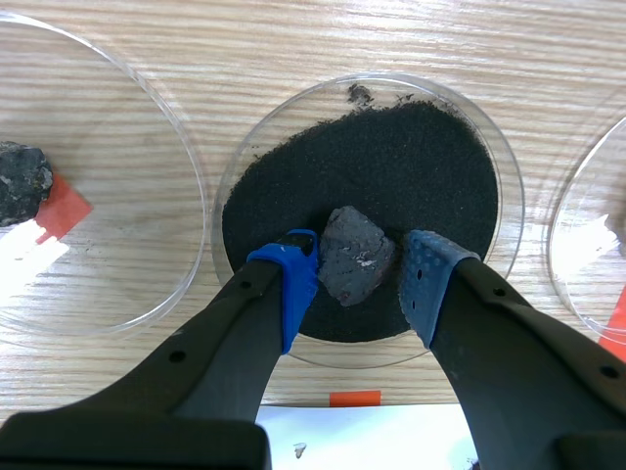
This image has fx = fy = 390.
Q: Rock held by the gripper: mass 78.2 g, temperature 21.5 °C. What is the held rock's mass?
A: 78.2 g
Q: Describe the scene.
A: A gripper with blue fingertips holds a dark grey rock over a clear round dish of fine black powder. Two more clear dishes are partly visible at the left and right, with another dark rock in the left one. Everything sits on a light wood-grain surface, with small red-orange pieces and a white item near the bottom.
Q: What distance separates the surface at (89, 332) from the surface at (545, 65) (inches)? Roughly is fine.
A: 7 in.
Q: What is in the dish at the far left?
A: It is a dark, rough rock.
Q: Find the distance between the surface at (398, 216) and the mineral @ (357, 257). Answer in inches. Roughly is fine.
A: 1 in.
Q: The surface at (506, 303) and the iron filings @ (401, 166): distance (inches)? Roughly is fine.
A: 2 in.
Q: I want to know how far the mineral @ (357, 257) is from the camera. Answer in inches. Roughly is fine.
A: 5 in.
